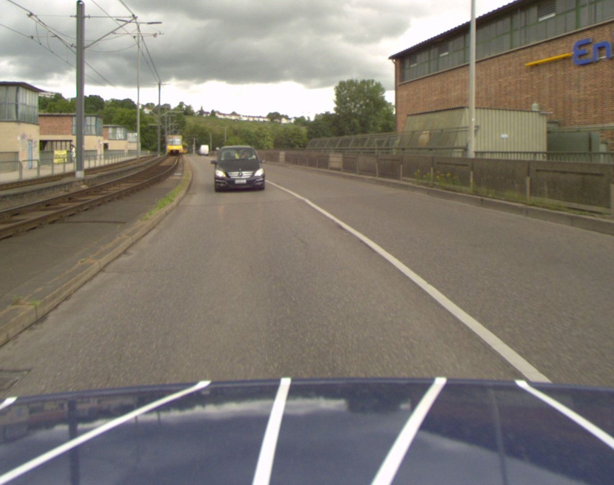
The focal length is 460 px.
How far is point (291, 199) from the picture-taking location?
45.6ft

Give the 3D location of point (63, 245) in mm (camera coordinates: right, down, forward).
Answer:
(-3854, 26, 7230)

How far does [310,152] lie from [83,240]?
87.5 ft

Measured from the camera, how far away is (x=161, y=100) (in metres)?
55.2

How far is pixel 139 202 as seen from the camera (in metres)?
12.5

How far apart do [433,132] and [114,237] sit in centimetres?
1455

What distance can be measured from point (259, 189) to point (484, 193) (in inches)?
289

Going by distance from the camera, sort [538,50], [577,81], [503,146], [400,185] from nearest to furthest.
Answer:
1. [400,185]
2. [503,146]
3. [577,81]
4. [538,50]

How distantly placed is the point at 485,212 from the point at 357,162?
10097 mm

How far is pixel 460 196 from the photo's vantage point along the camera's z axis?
39.5 feet

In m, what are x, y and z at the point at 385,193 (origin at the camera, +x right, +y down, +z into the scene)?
(2.61, -1.70, 15.39)

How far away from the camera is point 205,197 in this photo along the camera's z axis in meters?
15.1

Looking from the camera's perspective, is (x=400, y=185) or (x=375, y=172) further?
(x=375, y=172)

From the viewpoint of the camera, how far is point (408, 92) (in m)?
34.1

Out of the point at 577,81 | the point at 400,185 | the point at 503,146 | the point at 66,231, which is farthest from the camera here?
the point at 577,81

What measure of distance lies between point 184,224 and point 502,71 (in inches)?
835

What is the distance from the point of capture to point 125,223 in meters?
9.33

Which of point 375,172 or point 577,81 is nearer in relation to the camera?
point 375,172

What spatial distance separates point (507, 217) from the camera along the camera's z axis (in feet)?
32.4

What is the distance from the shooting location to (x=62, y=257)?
6.61m

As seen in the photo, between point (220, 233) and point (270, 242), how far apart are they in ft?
4.34

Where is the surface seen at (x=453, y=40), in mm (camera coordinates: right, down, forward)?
(9577, -13116, 28321)

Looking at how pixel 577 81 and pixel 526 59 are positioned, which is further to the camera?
pixel 526 59
